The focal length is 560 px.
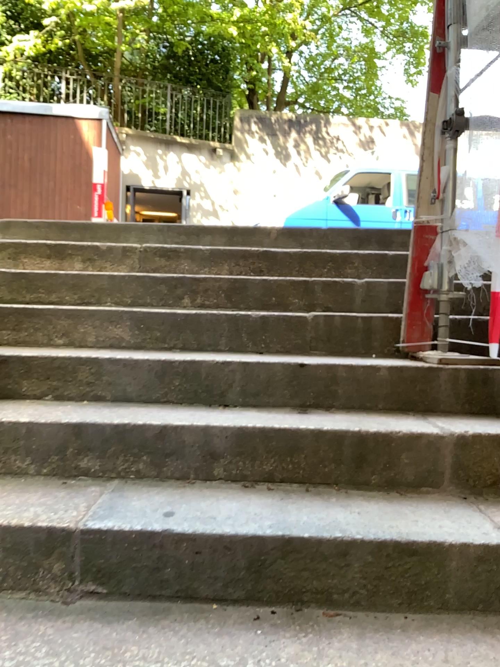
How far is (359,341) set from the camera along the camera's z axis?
227cm

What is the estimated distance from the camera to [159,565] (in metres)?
1.32

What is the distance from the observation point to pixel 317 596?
1311 mm

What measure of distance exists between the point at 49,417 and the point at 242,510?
2.24 feet

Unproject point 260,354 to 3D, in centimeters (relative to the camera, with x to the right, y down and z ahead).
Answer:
(4, 9, 225)

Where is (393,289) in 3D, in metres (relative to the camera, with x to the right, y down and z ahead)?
(0.66, -0.20, 2.58)

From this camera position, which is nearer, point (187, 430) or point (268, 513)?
point (268, 513)

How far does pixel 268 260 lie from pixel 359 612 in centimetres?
190

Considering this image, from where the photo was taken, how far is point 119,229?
295 cm

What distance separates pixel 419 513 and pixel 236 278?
4.88 feet

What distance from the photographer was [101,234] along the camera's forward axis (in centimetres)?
290

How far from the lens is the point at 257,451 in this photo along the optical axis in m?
1.65

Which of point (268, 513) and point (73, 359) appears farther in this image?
point (73, 359)

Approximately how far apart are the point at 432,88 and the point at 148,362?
57.9 inches

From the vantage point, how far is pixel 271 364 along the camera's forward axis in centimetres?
200

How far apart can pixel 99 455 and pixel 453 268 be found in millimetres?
1373

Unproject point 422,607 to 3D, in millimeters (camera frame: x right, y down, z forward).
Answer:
(398, 642, 1303)

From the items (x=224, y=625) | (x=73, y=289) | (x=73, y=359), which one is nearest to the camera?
(x=224, y=625)

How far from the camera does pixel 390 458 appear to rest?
5.39 ft

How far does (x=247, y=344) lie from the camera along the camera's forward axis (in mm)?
2270

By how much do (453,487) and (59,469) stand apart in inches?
45.6

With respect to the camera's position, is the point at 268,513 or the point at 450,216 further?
the point at 450,216

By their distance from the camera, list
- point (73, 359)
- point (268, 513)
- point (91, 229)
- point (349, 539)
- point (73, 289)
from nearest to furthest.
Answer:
point (349, 539)
point (268, 513)
point (73, 359)
point (73, 289)
point (91, 229)
